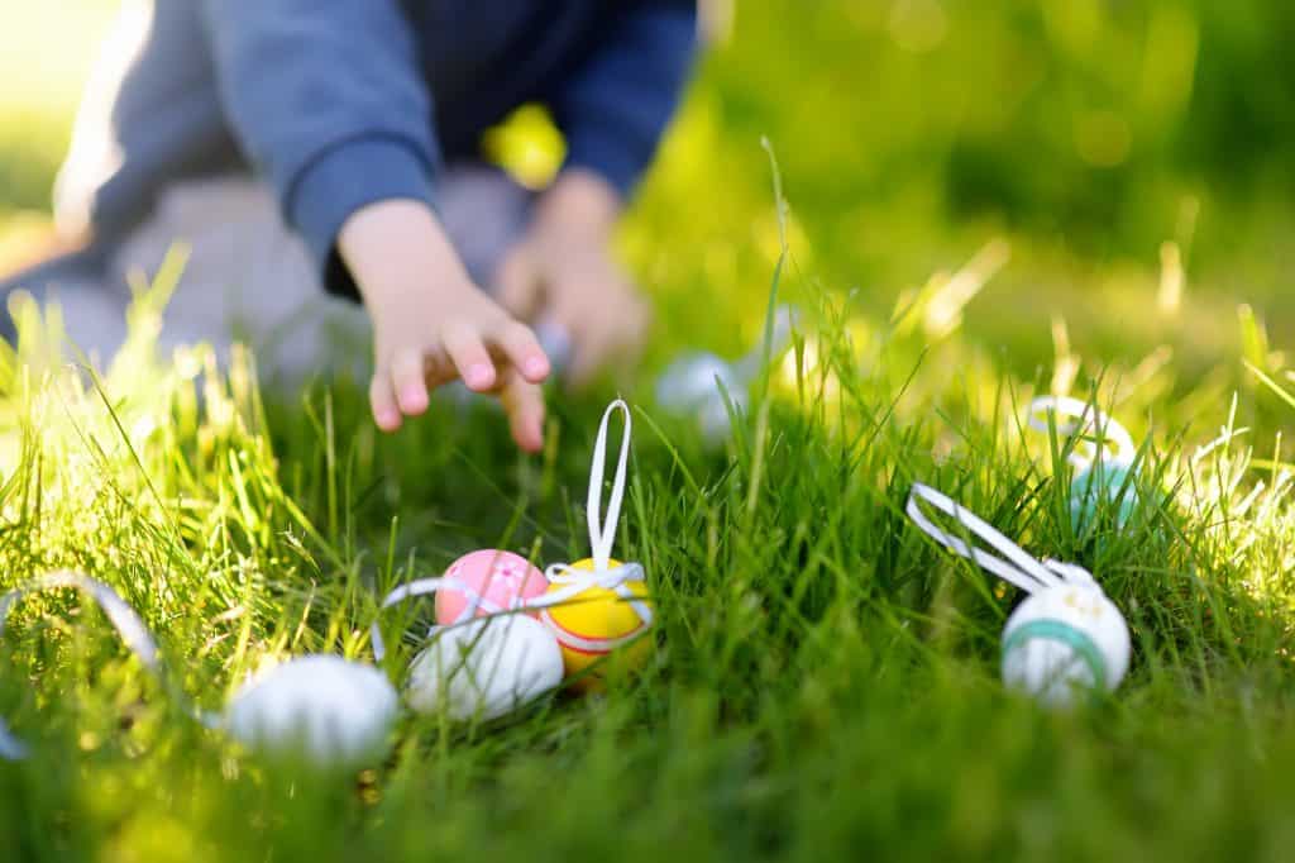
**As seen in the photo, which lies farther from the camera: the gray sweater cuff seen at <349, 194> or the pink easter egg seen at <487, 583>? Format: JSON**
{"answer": "gray sweater cuff"}

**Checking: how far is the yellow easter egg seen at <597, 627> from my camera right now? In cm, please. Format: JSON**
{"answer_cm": 68.4}

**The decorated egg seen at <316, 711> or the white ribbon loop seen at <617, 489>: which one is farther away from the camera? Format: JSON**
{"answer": "white ribbon loop"}

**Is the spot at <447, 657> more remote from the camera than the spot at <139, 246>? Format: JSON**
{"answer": false}

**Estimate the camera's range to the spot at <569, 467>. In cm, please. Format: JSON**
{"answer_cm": 90.6}

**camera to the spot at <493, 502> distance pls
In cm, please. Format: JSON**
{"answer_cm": 88.9}

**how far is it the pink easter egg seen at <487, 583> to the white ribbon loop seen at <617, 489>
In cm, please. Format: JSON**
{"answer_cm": 6.9}

